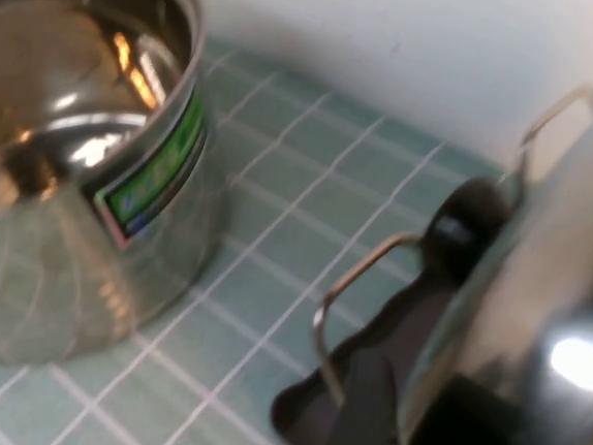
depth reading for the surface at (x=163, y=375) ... 34.3 centimeters
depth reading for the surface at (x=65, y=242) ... 28.2 centimeters
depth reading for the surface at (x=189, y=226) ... 34.1 centimeters
